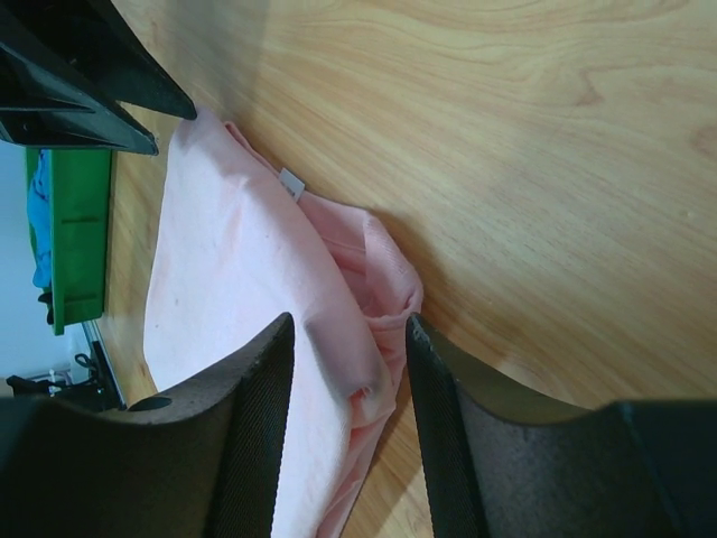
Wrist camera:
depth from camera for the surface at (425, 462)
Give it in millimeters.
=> 119 mm.
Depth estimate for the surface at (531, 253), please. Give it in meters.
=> 0.133 m.
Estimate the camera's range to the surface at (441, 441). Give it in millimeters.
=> 95 mm.
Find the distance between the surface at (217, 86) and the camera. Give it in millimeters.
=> 283 mm.
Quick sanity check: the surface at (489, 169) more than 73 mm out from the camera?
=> Yep.
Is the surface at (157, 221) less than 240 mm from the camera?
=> Nope.
